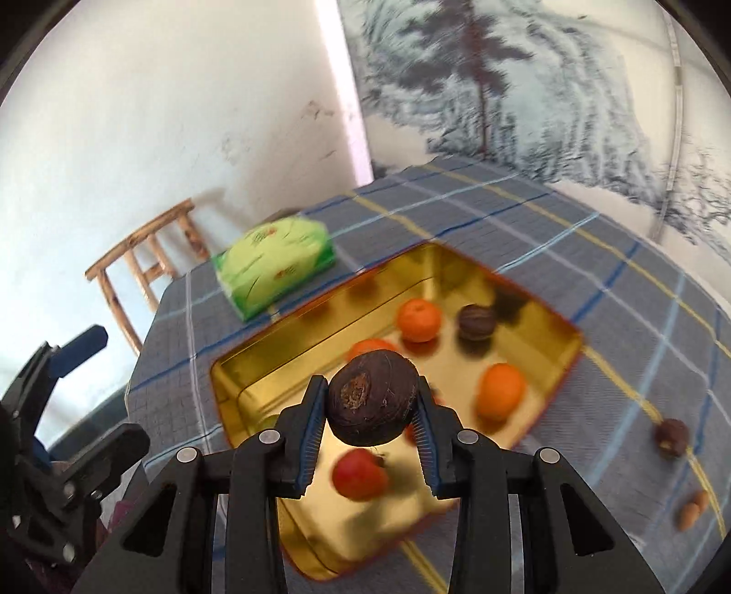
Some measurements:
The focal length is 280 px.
Operator: If a torch held at the camera lights two identical objects, which ends up lit more strongly, the dark brown round fruit @ (373, 398) or the green tissue pack?
Robot: the dark brown round fruit
Operator: Compared with the green tissue pack, is the dark brown round fruit @ (373, 398) the object that calls for a narrower grip from the robot hand?
Robot: yes
Operator: A case fits the dark brown round fruit @ (373, 398) snugly. Would there be room to spare if the green tissue pack were put in it instead?
Robot: no
Operator: If the camera's view of one object were obstructed by the other after lining them up, which would be getting obstructed, the green tissue pack or the dark brown round fruit @ (373, 398)?
Robot: the green tissue pack
